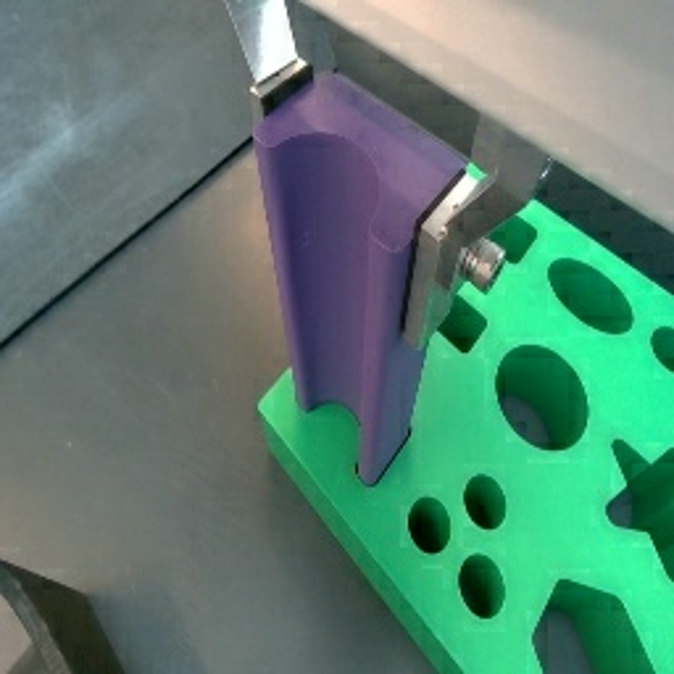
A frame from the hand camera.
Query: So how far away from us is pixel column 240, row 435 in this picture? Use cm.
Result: 28.4 cm.
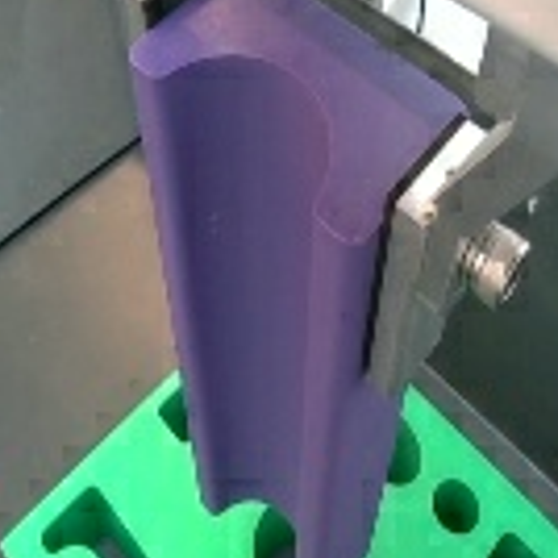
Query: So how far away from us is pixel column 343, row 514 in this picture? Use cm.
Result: 16.8 cm.
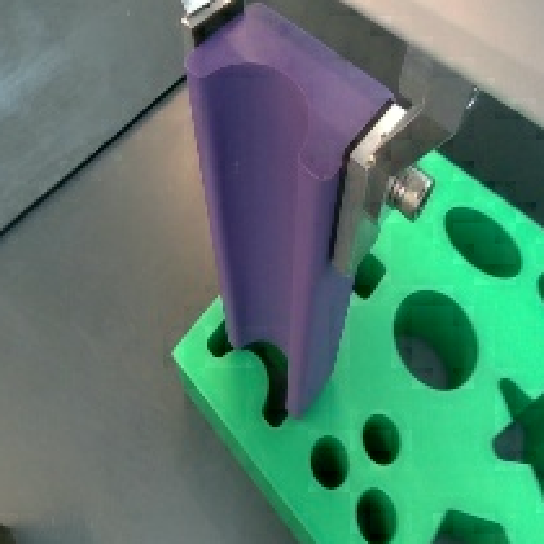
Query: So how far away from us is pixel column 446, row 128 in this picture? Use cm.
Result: 9.0 cm.
